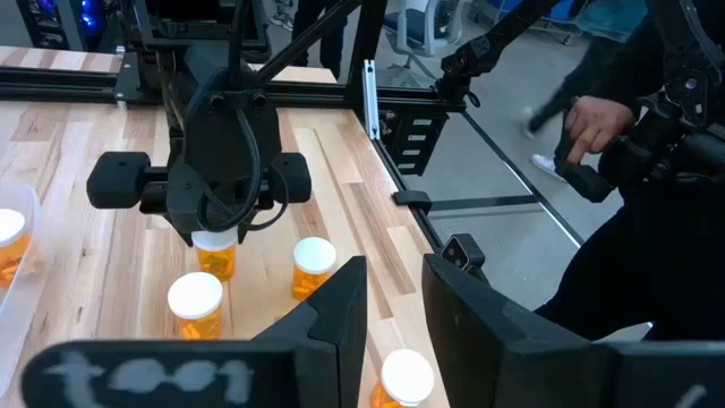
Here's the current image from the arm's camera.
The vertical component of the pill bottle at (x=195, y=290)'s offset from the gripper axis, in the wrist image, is 12.7 cm down.
